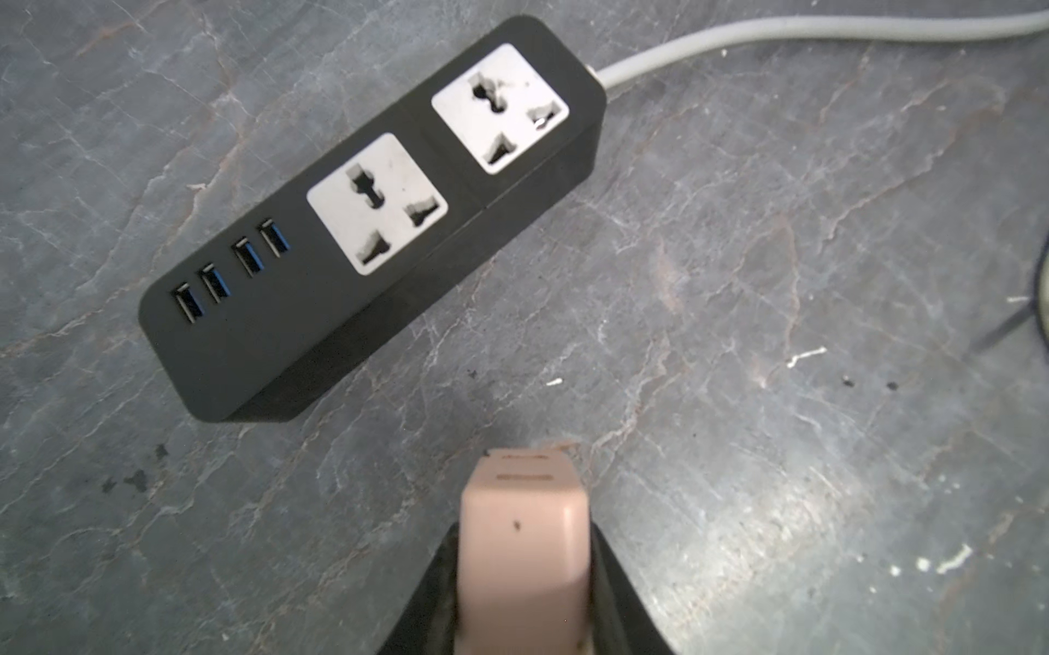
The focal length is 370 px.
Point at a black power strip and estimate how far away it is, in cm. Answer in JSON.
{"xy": [325, 269], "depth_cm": 11.2}
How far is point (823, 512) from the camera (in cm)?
12.4
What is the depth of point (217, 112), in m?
0.159
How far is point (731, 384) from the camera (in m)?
0.132
